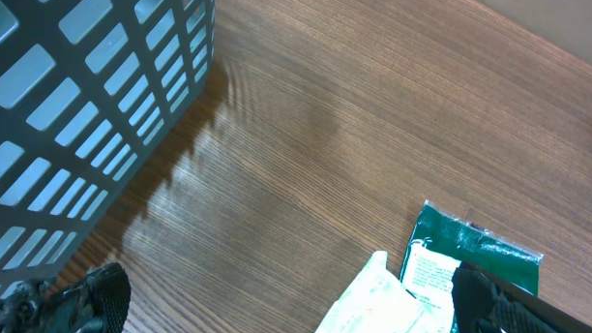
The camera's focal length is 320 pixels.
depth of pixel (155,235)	28.5cm
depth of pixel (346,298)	28.8cm
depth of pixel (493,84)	39.1cm
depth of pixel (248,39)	36.5cm
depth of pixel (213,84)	34.0cm
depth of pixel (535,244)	33.0cm
